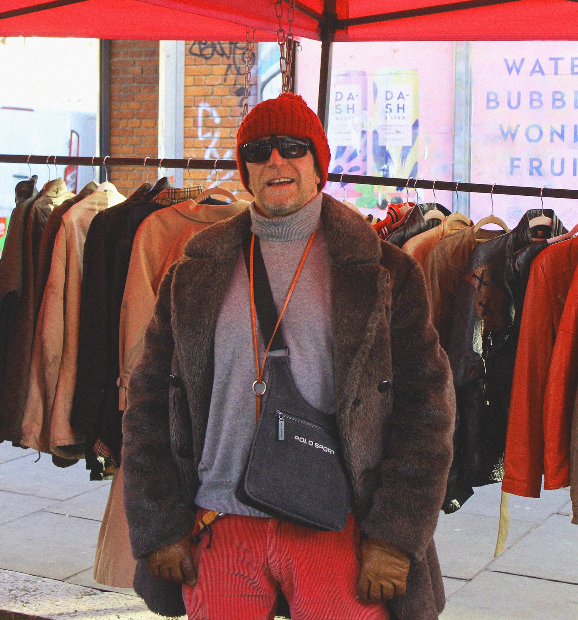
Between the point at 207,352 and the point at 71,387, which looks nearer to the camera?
the point at 207,352

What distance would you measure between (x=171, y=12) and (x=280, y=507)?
318 cm

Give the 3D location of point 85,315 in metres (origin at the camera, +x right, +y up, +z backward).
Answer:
(-0.89, -0.03, -3.41)

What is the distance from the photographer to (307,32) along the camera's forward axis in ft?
13.4

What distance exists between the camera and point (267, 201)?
228 centimetres

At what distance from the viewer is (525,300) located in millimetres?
3066

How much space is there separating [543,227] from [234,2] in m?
1.77

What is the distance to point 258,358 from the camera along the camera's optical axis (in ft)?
7.13

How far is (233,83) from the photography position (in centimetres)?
786

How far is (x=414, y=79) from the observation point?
6.98 meters

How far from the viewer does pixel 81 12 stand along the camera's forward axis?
4.29 m

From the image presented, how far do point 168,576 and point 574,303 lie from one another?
1.76 metres

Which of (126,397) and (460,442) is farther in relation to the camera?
(460,442)

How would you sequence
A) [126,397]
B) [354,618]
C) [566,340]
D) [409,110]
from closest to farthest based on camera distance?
[354,618]
[126,397]
[566,340]
[409,110]

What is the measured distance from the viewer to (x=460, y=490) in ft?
10.5

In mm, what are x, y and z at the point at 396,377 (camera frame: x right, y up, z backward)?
(305, -192, -2213)

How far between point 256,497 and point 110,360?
5.10 ft

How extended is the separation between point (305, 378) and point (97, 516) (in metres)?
3.50

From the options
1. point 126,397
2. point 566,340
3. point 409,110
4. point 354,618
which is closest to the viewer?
point 354,618

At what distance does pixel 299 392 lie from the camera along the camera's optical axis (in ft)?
7.02

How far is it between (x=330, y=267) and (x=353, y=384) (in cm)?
36

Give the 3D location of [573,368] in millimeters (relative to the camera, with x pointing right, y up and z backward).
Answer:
(1077, -221, -2963)
